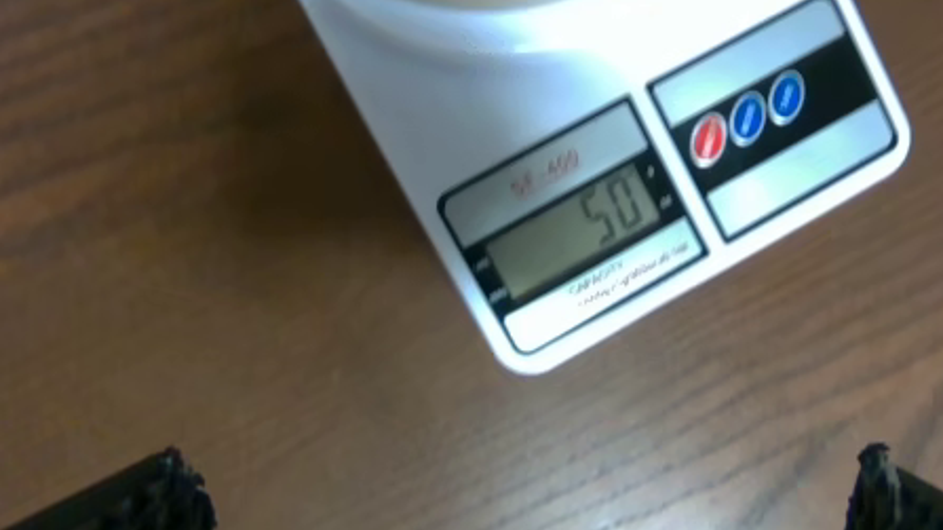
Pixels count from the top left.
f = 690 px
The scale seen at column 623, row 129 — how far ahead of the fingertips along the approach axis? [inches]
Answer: 5.5
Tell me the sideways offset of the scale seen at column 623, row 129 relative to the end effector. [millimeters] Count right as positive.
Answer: +29
